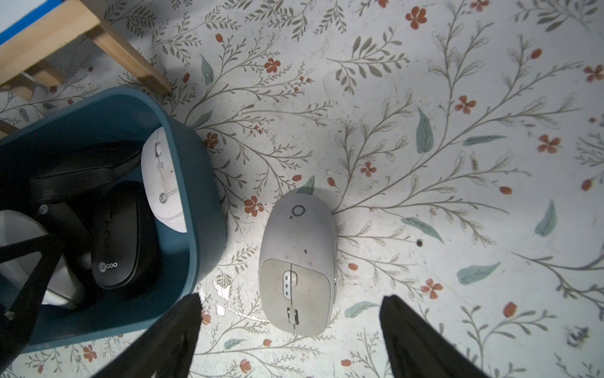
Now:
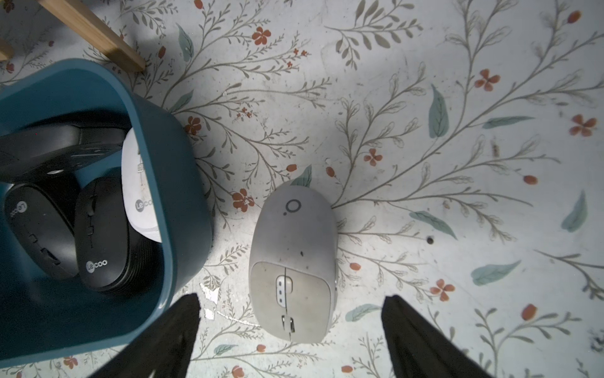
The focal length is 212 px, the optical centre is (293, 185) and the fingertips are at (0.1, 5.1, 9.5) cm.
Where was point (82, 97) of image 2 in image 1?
[121, 116]
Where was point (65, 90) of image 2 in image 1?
[109, 111]
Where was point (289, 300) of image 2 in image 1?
[294, 292]
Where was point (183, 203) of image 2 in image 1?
[203, 207]
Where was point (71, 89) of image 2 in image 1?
[113, 110]
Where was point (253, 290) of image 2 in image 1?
[262, 285]
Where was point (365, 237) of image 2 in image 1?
[361, 240]
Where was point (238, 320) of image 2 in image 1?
[247, 316]
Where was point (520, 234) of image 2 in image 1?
[498, 238]
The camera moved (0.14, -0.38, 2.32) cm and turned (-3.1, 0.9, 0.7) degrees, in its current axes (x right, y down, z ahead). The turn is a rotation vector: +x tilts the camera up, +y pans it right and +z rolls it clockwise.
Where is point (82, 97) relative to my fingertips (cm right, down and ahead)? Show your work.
Same point in image 1: (121, 116)
Lens distortion: small
Corrected for the turn = (121, 116) rotated by (3.1, -0.9, -0.7) degrees = (111, 104)
Parallax in x = 111 − 82 = 29 px
Pixels from centre = 111 − 293 = -182 px
Depth = (focal length × move right − pixels from centre × move ahead) / parallax = (212 × 0.14 − (-182) × 2.32) / 29 = (29.68 − (-422.24)) / 29 = 451.92 / 29 = 15.6 cm
Right of the camera ≈ -15.6 cm
Down from the camera ≈ -6.1 cm
Offset = (right, down, depth) − fingertips = (-15.6, -6.1, 15.6) − (0.1, 5.1, 9.5) = (-15.7, -11.2, 6.1) cm
Between the fingers? no
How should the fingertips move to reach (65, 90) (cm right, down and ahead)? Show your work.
Same point in image 1: (109, 111)
Lens distortion: small
Corrected for the turn = (109, 111) rotated by (3.1, -0.9, -0.7) degrees = (98, 99)
Parallax in x = 98 − 65 = 33 px
Pixels from centre = 98 − 293 = -195 px
Depth = (focal length × move right − pixels from centre × move ahead) / parallax = (212 × 0.14 − (-195) × 2.32) / 33 = (29.68 − (-452.4)) / 33 = 482.08 / 33 = 14.6 cm
Right of the camera ≈ -15.8 cm
Down from the camera ≈ -6.1 cm
Offset = (right, down, depth) − fingertips = (-15.8, -6.1, 14.6) − (0.1, 5.1, 9.5) = (-15.9, -11.2, 5.1) cm
Between the fingers? no
